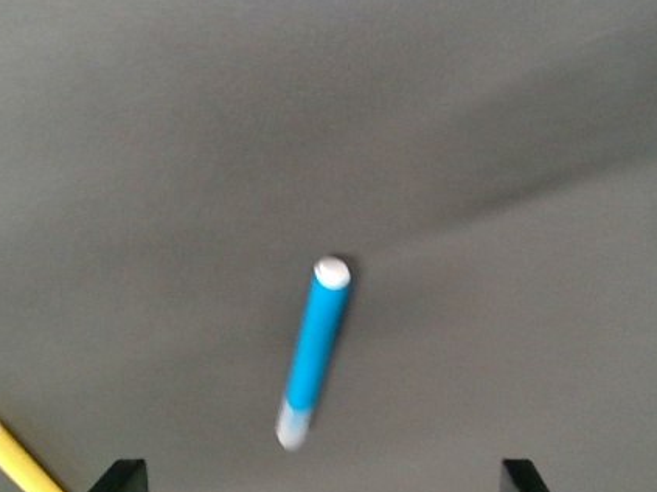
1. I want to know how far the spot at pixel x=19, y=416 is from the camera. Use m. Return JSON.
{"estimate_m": 0.362}
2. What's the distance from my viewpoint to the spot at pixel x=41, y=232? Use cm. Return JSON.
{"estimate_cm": 27.3}
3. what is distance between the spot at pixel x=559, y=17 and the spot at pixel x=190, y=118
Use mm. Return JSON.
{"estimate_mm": 135}
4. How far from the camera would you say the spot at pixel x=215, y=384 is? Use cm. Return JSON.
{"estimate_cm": 32.4}
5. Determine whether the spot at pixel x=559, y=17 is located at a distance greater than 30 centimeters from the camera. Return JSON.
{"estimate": false}
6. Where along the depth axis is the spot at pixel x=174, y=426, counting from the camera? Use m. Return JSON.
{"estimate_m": 0.351}
